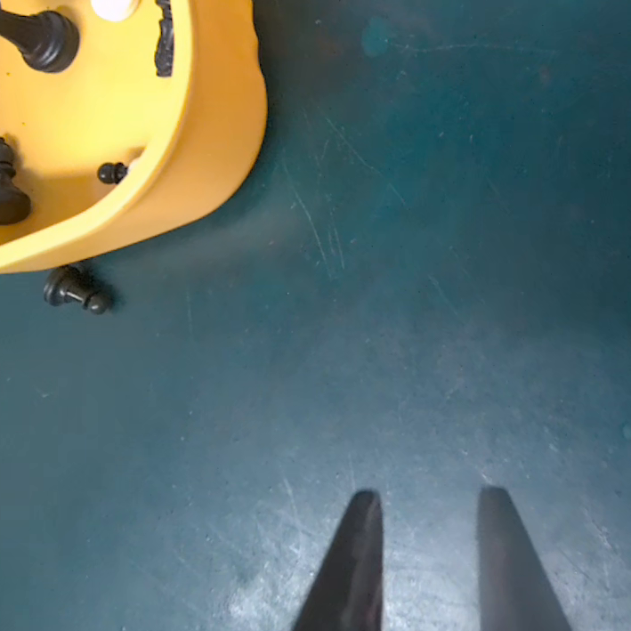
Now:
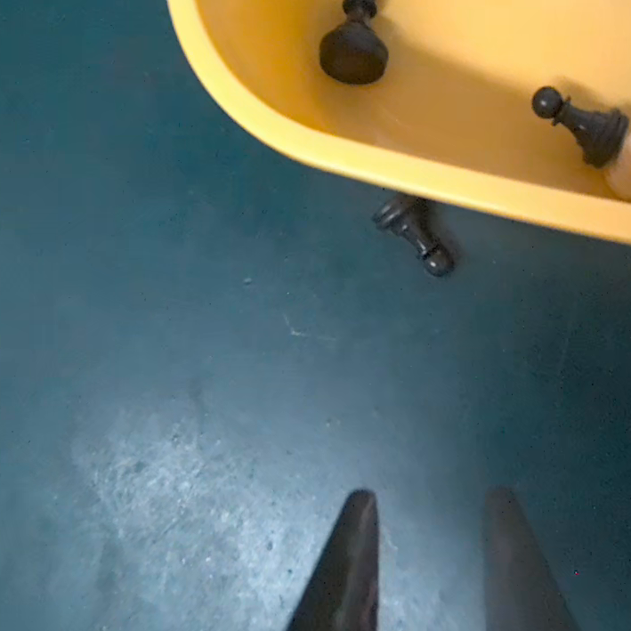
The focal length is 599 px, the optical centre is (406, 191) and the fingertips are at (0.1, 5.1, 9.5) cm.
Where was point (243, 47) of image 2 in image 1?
out of view
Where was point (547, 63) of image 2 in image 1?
[119, 143]
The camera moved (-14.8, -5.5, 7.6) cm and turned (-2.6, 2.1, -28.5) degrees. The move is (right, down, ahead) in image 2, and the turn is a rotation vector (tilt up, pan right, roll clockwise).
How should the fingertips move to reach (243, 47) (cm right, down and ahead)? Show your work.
In image 1: out of view, so can't triangulate
Depth by eye ~ 13.5 cm
Right of the camera ~ -3.7 cm
Down from the camera ~ -3.0 cm
From the fingertips = (right, down, depth) - fingertips = (-3.7, -3.0, 13.5) - (0.1, 5.1, 9.5) = (-3.8, -8.1, 4.0) cm
If I closed now, would that point be between the fingertips? no
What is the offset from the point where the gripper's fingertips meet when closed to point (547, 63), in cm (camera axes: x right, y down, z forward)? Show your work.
In image 1: (119, 143)
Lens distortion: small
Without the rotation = (119, 143) rotated by (2.6, -2.1, 28.5) degrees = (156, -25)
Parallax in x = 156 - 547 = -391 px
Pixels from centre = 156 - 406 = -250 px
Depth = (focal length * move right - pixels from centre * move ahead) / parallax = (599 * (-14.8) - (-250) * 7.6) / (-391) = (-8865.2 - (-1900)) / (-391) = -6965.2 / (-391) = 17.8 cm
Right of the camera ~ 4.2 cm
Down from the camera ~ -3.5 cm
From the fingertips = (right, down, depth) - fingertips = (4.2, -3.5, 17.8) - (0.1, 5.1, 9.5) = (4.1, -8.6, 8.3) cm
If I closed now, would that point be between the fingertips? no
